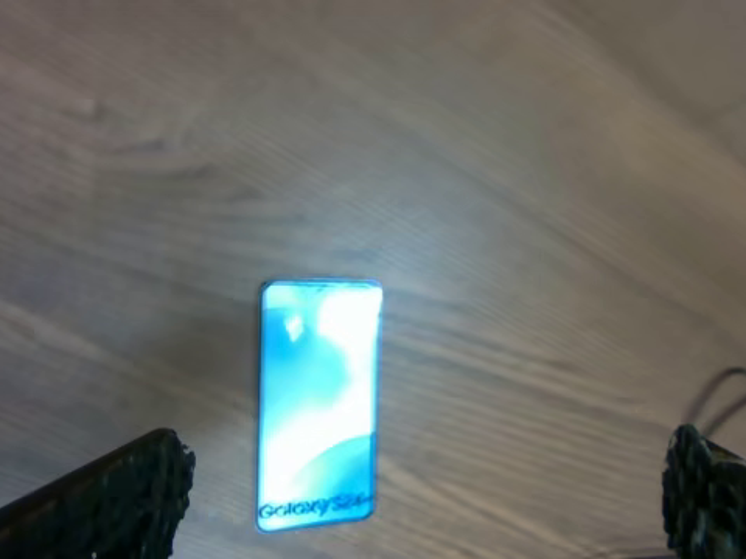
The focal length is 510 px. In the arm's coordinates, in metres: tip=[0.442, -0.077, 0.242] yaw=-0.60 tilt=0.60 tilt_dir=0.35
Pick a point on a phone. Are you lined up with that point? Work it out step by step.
Phone: pixel (319, 312)
Spot straight below the gripper: (289, 340)
Gap right in the image ≈ 0.018 m
Gap up in the image ≈ 0.017 m
Image right, in the arm's axes = (cos(yaw), sin(yaw)) = (cos(-0.60), sin(-0.60)) = (0.825, -0.565)
Image up, in the arm's axes = (-sin(yaw), cos(yaw)) = (0.565, 0.825)
Move = gap right · image right + gap up · image up = 0.018 · (0.825, -0.565) + 0.017 · (0.565, 0.825) = (0.024, 0.004) m
Target = tip + move = (0.442, -0.077) + (0.024, 0.004) = (0.466, -0.073) m
Distance to move = √(0.024² + 0.004²) = 0.024 m
Lined up (within 0.02 m)? 0.024 ≥ 0.02, so no
